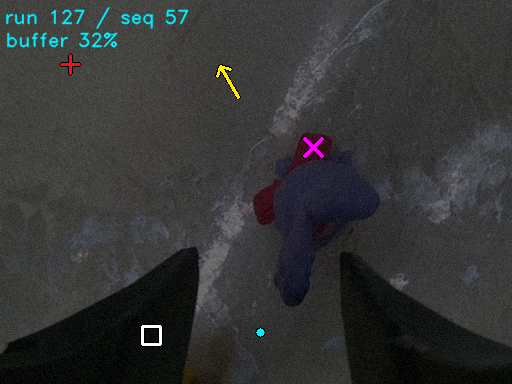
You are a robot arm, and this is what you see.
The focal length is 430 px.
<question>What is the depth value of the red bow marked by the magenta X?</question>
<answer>16.6 cm</answer>
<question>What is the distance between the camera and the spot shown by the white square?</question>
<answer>9.7 cm</answer>
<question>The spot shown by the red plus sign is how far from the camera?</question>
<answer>21.1 cm</answer>
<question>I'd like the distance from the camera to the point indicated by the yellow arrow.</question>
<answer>19.4 cm</answer>
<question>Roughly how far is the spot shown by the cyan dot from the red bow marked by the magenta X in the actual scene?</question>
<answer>9.7 cm</answer>
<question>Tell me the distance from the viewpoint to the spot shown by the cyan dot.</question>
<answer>20.9 cm</answer>
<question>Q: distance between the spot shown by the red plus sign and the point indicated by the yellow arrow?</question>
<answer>7.4 cm</answer>
